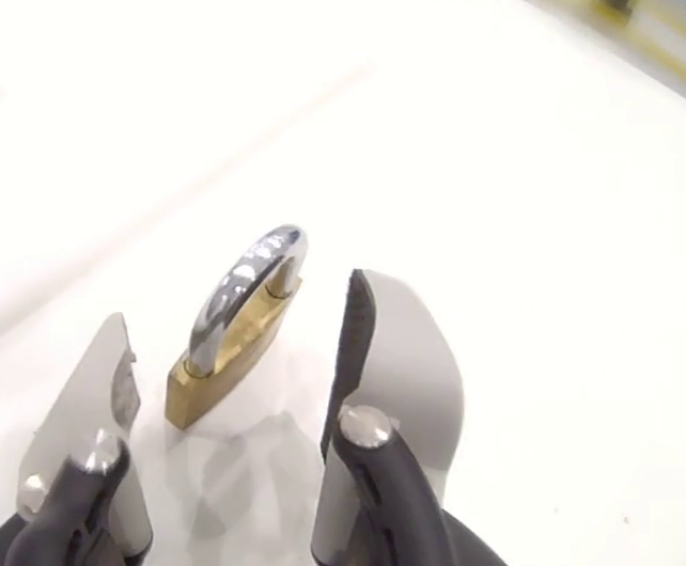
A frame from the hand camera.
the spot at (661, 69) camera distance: 170.3 centimeters.
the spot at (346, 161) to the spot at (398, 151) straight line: 2.7 centimeters.
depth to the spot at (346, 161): 21.8 centimeters.
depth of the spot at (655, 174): 28.3 centimeters.
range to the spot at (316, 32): 25.8 centimeters.
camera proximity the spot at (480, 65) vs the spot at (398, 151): The spot at (398, 151).
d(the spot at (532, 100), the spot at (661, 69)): 173.4 centimeters.
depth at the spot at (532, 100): 28.4 centimeters.
